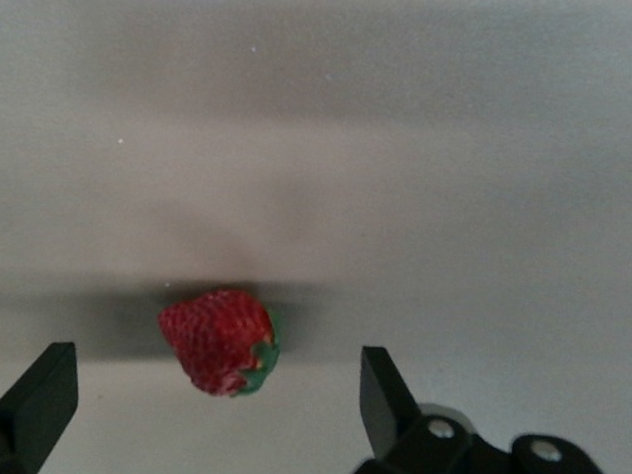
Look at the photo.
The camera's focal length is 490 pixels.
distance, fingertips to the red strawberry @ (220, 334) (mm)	23
